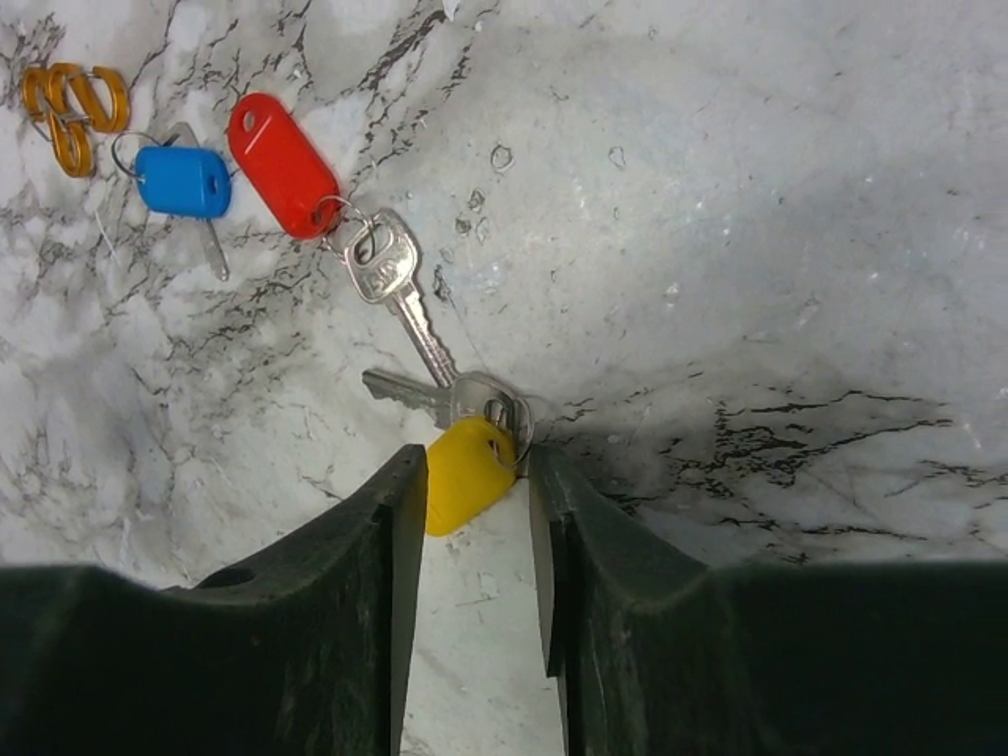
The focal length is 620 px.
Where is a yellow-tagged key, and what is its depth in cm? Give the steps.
Position in the image: (470, 476)
Edges: (471, 416), (471, 517)
Apparent span = 517 - 416 = 101 px
True span ≈ 2.7 cm
Depth = focal length * true span / apparent span = 620 * 2.7 / 101 = 16.6 cm
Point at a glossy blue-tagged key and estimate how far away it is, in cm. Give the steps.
Position in the image: (183, 180)
Edges: (182, 147), (182, 214)
Apparent span = 214 - 147 = 67 px
True span ≈ 2.2 cm
Depth = focal length * true span / apparent span = 620 * 2.2 / 67 = 20.4 cm
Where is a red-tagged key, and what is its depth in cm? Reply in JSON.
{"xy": [274, 153], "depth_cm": 17.5}
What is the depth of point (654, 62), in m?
0.12
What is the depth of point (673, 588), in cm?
6.7
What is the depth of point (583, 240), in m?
0.13
